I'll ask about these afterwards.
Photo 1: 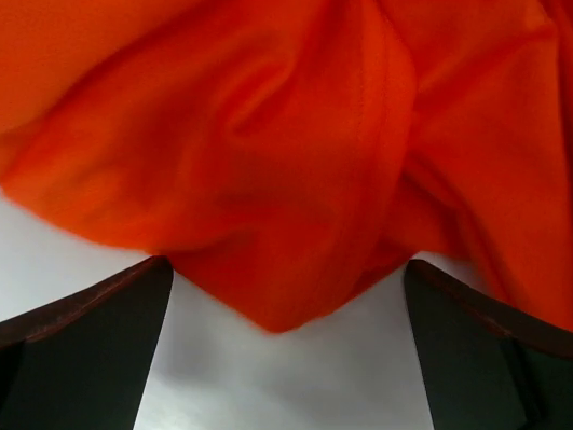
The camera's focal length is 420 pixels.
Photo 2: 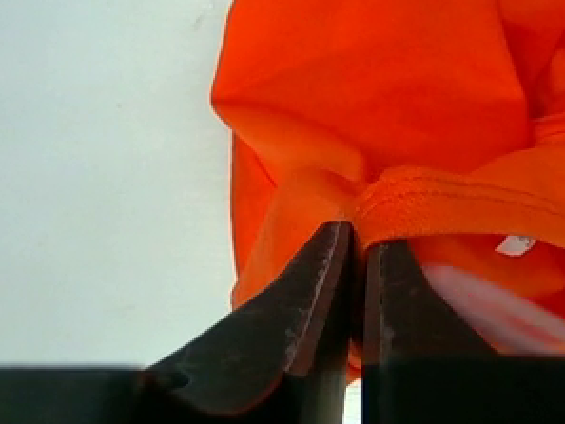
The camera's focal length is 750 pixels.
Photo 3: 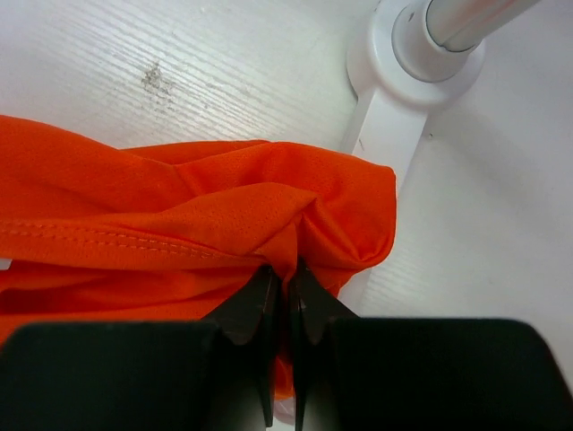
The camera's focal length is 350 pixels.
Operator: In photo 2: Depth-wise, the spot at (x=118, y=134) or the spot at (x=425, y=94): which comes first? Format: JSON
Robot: {"result": "spot at (x=425, y=94)"}
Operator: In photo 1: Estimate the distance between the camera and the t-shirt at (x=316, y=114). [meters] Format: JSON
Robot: {"result_m": 0.129}
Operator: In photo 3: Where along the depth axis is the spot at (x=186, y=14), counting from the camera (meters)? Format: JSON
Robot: {"result_m": 0.171}
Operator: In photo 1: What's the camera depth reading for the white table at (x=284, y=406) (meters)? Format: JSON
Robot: {"result_m": 0.148}
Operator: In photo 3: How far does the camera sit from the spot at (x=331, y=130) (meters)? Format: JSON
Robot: {"result_m": 0.179}
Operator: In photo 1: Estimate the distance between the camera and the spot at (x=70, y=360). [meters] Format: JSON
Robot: {"result_m": 0.088}
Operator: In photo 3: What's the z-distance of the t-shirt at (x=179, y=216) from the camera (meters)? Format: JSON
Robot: {"result_m": 0.123}
